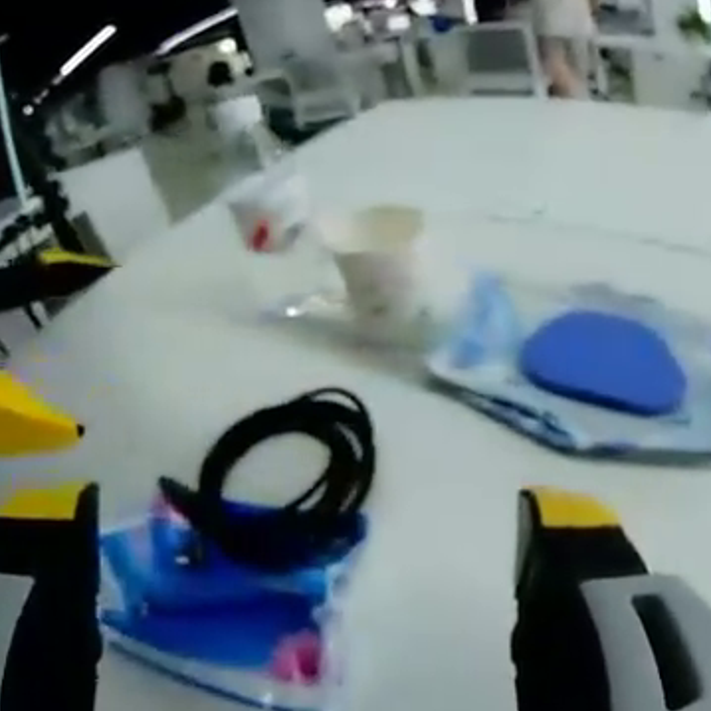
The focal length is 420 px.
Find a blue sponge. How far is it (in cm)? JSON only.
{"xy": [605, 359], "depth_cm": 20.1}
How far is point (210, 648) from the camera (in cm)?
14.3
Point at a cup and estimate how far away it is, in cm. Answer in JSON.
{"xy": [389, 280], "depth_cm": 25.2}
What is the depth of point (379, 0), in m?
2.726
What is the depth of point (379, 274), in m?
0.249
